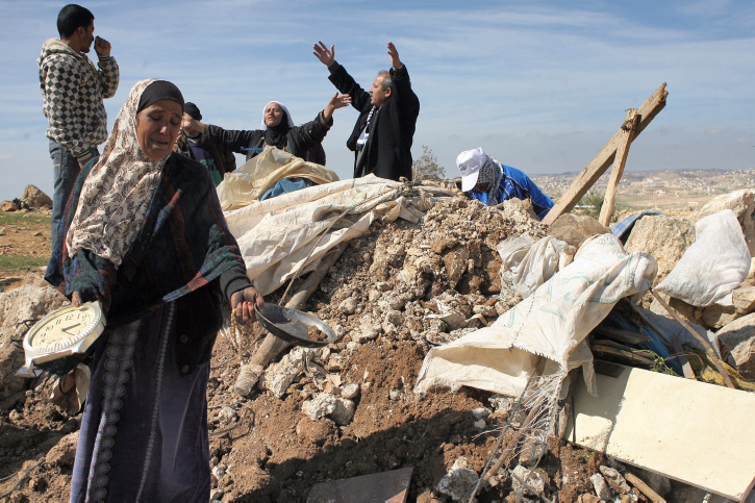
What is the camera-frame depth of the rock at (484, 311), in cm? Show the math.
Edge pixels: (472, 310), (496, 312)
Actual span across the line of sight ≈ 16.3 cm
Span in the image = sqrt((496 - 472)^2 + (312 - 310)^2) = 24 px
Focal length ≈ 500 px
Distance = focal length * actual span / span in the image = 500 * 16.3 / 24 = 339.6 cm
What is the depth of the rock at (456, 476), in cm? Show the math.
Edge pixels: (466, 458), (440, 493)
Actual span across the line of sight ≈ 19.4 cm
Span in the image = sqrt((466 - 440)^2 + (493 - 458)^2) = 44 px
Distance = focal length * actual span / span in the image = 500 * 19.4 / 44 = 220.5 cm
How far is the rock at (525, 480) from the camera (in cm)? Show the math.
Edge pixels: (512, 479), (545, 479)
Actual span across the line of sight ≈ 14.6 cm
Span in the image = 545 - 512 = 33 px
Distance = focal length * actual span / span in the image = 500 * 14.6 / 33 = 221.2 cm
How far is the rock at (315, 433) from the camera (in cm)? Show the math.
Edge pixels: (295, 431), (335, 431)
Actual span across the line of sight ≈ 20.8 cm
Span in the image = 335 - 295 = 40 px
Distance = focal length * actual span / span in the image = 500 * 20.8 / 40 = 260.0 cm
